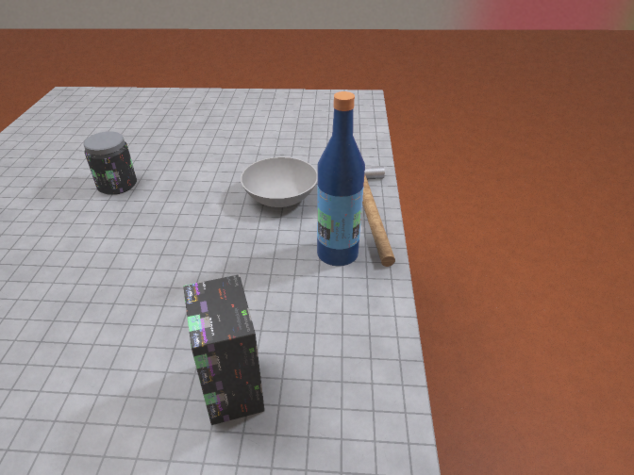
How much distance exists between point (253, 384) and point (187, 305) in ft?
0.424

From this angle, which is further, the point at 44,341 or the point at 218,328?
the point at 44,341

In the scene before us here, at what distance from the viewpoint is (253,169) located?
1.031m

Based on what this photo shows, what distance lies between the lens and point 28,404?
637 mm

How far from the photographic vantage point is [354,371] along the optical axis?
2.246 feet

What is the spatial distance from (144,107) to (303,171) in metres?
0.623

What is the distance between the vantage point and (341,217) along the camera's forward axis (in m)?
0.786

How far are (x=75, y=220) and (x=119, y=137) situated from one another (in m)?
0.196

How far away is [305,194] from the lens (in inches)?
37.54

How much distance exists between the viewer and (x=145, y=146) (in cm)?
119.6

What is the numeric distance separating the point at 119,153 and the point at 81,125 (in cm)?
40.6

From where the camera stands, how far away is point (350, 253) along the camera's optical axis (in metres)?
0.844

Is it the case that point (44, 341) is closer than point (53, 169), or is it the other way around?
point (44, 341)

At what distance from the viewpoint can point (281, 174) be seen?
1058 millimetres

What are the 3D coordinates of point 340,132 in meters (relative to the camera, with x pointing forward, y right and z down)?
(0.715, 0.034, -0.157)

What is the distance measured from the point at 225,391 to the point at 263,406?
0.228 ft

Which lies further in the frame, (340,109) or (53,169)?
(53,169)

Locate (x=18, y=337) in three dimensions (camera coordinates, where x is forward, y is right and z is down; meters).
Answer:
(0.725, -0.463, 0.156)

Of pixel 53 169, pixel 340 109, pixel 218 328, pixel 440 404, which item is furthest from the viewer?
pixel 440 404

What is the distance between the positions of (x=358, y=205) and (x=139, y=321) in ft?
1.308

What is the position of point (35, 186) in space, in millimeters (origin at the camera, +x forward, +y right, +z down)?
(1055, -634, -116)

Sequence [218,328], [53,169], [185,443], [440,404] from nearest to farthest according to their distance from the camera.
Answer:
[218,328] < [185,443] < [53,169] < [440,404]

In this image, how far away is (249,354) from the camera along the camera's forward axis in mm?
552
